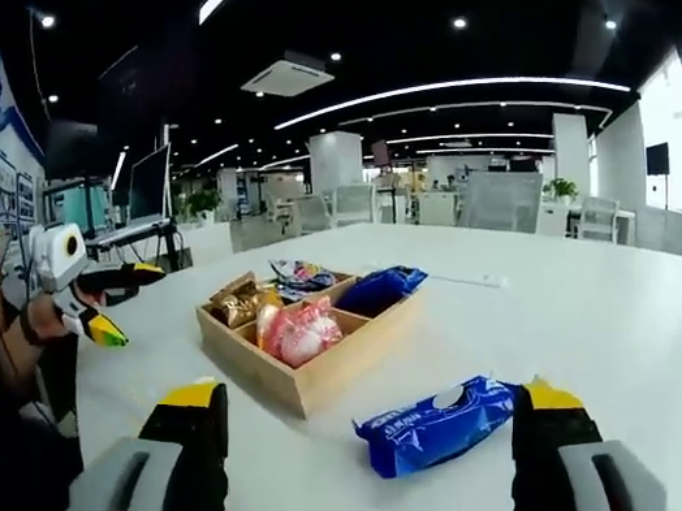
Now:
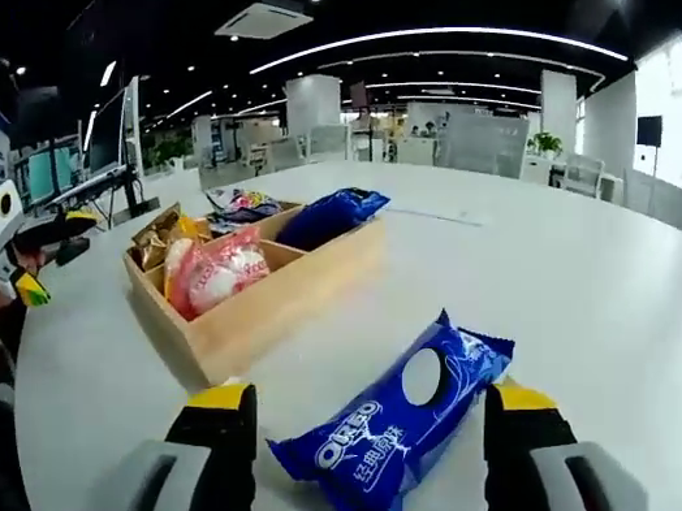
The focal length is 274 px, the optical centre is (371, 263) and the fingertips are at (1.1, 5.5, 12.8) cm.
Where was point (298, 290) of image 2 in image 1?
[366, 348]
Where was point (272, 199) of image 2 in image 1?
[327, 270]
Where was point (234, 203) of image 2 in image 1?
[297, 274]
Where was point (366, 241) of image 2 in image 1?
[412, 309]
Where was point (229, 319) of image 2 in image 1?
[321, 369]
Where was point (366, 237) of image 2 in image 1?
[412, 305]
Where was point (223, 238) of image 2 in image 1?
[297, 305]
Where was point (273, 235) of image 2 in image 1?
[335, 303]
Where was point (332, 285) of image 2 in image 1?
[389, 343]
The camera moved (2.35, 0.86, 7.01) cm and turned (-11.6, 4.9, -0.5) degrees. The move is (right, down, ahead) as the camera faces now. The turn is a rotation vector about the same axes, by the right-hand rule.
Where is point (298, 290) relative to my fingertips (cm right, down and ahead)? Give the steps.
Same point in image 1: (366, 348)
Lens distortion: small
Corrected for the turn = (366, 348) rotated by (11.6, -4.9, 0.5) degrees = (343, 290)
Disparity in x = 343 − 298 = 45 px
Pixels from centre = 343 − 371 = -28 px
Depth = (focal length × move right − pixels from centre × move ahead) ÷ disparity = (274 × 2.35 − (-28) × 7.01) ÷ 45 = (643.9 − (-196.28)) ÷ 45 = 840.18 ÷ 45 = 18.7 cm
Right of the camera = (x − centre x) × depth ÷ focal length = (298 − 371) × 18.7 ÷ 274 = -5.0 cm
Down from the camera = (y − centre y) × depth ÷ focal length = (290 − 263) × 18.7 ÷ 274 = 1.8 cm
Offset = (right, down, depth) − fingertips = (-5.0, 1.8, 18.7) − (1.1, 5.5, 12.8) = (-6.1, -3.7, 5.9) cm
Between the fingers? no
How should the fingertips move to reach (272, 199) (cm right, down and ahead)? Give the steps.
Same point in image 1: (327, 270)
Lens distortion: too large to triangulate
Depth ≈ 31.3 cm
Right of the camera ≈ -12.0 cm
Down from the camera ≈ -7.8 cm
Offset = (right, down, depth) − fingertips = (-12.0, -7.8, 31.3) − (1.1, 5.5, 12.8) = (-13.1, -13.3, 18.5) cm
Between the fingers? no
